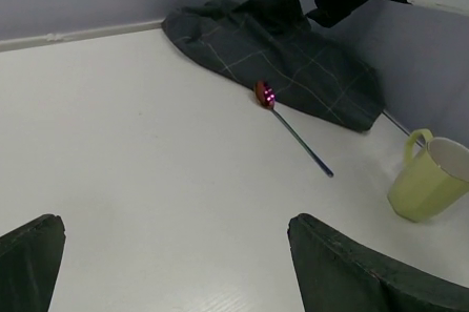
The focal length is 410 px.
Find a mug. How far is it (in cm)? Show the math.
Position in the image: (445, 170)
Edge pixels: (419, 220), (453, 141)
Apparent size = sqrt((453 - 419)^2 + (220 - 141)^2) = 86 px
Actual size ≈ 12.2 cm
Depth = focal length * actual size / apparent size = 410 * 12.2 / 86 = 58.2 cm
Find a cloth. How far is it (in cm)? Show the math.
Position in the image: (253, 41)
Edge pixels: (197, 7), (381, 92)
Apparent size = sqrt((381 - 197)^2 + (92 - 7)^2) = 203 px
Actual size ≈ 40.0 cm
Depth = focal length * actual size / apparent size = 410 * 40.0 / 203 = 80.8 cm
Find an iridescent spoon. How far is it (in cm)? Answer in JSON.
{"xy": [265, 95], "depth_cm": 69.2}
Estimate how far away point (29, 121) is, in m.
0.546
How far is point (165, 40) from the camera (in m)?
0.750
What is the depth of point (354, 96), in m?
0.775
